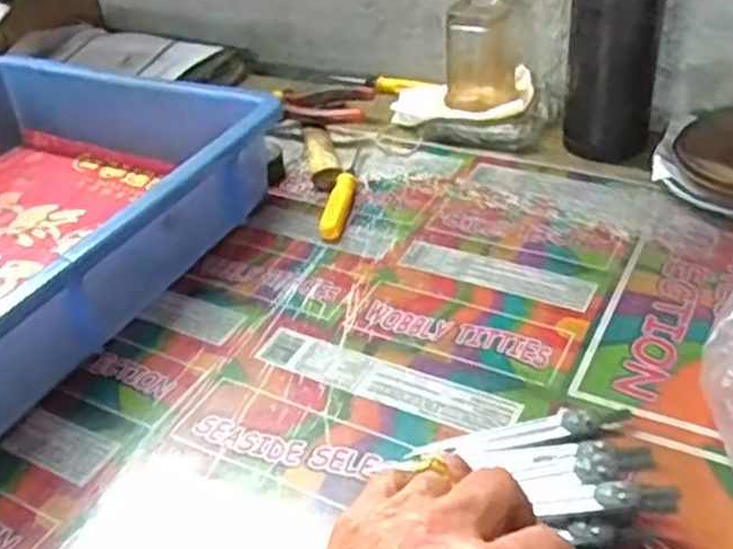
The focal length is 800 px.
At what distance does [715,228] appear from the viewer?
528 millimetres

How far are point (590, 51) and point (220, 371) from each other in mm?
350

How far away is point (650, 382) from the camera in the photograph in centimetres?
42.8

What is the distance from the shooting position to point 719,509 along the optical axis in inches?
14.20

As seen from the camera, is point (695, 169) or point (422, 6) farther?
point (422, 6)

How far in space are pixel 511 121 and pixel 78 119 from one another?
14.96 inches

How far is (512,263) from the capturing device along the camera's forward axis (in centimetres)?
52.5

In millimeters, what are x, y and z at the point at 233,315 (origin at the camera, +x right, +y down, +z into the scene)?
(-83, 25, 498)

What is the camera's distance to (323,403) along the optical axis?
0.434 m

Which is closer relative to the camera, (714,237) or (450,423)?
(450,423)

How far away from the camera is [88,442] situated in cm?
41.9

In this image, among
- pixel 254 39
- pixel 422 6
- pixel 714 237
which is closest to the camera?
pixel 714 237

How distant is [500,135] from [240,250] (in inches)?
9.04

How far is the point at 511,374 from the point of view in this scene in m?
0.448

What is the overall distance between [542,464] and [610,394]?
6.9 centimetres

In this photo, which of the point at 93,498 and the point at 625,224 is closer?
the point at 93,498

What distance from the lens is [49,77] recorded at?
26.32 inches

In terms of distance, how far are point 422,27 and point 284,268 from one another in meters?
0.290

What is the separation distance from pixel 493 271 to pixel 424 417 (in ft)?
0.439

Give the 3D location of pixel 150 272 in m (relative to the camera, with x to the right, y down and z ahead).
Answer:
(-0.133, -0.001, 0.493)

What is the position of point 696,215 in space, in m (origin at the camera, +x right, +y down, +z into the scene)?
(0.223, -0.040, 0.542)

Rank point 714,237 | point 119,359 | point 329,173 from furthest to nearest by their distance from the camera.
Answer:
point 329,173, point 714,237, point 119,359

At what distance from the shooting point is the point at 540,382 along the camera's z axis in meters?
0.439
